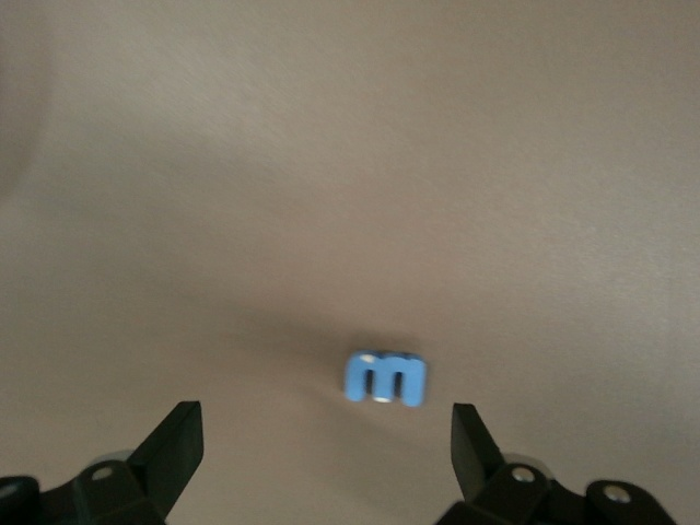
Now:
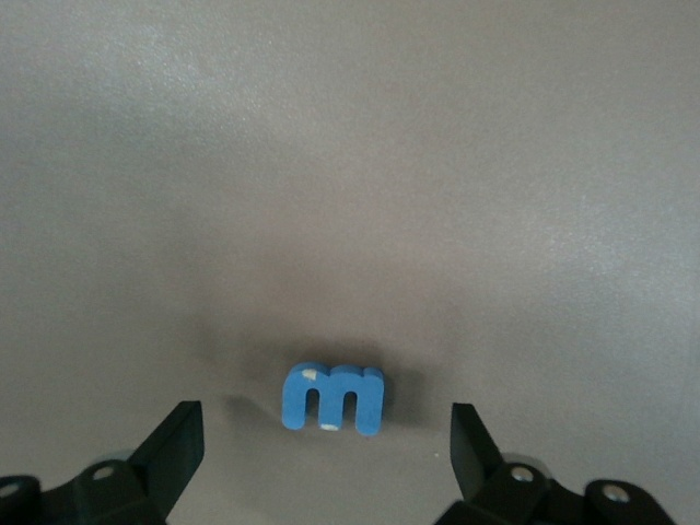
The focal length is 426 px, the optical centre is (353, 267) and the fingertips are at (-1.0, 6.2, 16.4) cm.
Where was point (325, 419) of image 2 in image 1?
[378, 393]
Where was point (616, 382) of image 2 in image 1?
[609, 367]
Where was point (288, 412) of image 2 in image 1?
[350, 387]
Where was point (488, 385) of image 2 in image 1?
[506, 369]
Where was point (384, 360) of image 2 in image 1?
[424, 348]
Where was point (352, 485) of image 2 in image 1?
[401, 446]
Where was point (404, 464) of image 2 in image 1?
[441, 430]
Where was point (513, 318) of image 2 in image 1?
[524, 316]
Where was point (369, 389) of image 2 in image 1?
[413, 370]
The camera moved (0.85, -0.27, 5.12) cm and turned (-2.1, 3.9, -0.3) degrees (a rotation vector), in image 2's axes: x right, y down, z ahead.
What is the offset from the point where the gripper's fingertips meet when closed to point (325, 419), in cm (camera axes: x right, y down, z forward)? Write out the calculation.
Same point in image 1: (378, 393)
Lens distortion: small
With the camera's turn undone = (378, 393) rotated by (2.1, -3.9, 0.3) degrees = (348, 376)
Disparity in y = 376 - 419 = -43 px
Pixels from centre = 376 - 267 = 109 px
Depth = (focal length * move down - pixels from centre * move ahead) / disparity = (426 * (-0.27) - 109 * 5.12) / (-43) = (-115.02 - 558.08) / (-43) = -673.1 / (-43) = 15.7 cm
Right of the camera = (x - centre x) * depth / focal length = (325 - 353) * 15.7 / 426 = -1.0 cm
Down from the camera = (y - centre y) * depth / focal length = (419 - 267) * 15.7 / 426 = 5.6 cm
Offset = (right, down, depth) - fingertips = (-1.0, 5.6, 15.7) - (-1.0, 6.2, 16.4) = (0.0, -0.6, -0.7) cm
Between the fingers? yes
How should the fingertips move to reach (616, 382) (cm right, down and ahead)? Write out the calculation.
Same point in image 1: (609, 367)
Lens distortion: small
With the camera's turn undone = (609, 367) rotated by (2.1, -3.9, 0.3) degrees = (569, 348)
Disparity in x = 569 - 616 = -47 px
Pixels from centre = 569 - 353 = 216 px
Depth = (focal length * move right - pixels from centre * move ahead) / disparity = (426 * 0.85 - 216 * 5.12) / (-47) = (362.1 - 1105.92) / (-47) = -743.82 / (-47) = 15.8 cm
Right of the camera = (x - centre x) * depth / focal length = (616 - 353) * 15.8 / 426 = 9.8 cm
Down from the camera = (y - centre y) * depth / focal length = (382 - 267) * 15.8 / 426 = 4.3 cm
Offset = (right, down, depth) - fingertips = (9.8, 4.3, 15.8) - (-1.0, 6.2, 16.4) = (10.8, -1.9, -0.6) cm
Between the fingers? no
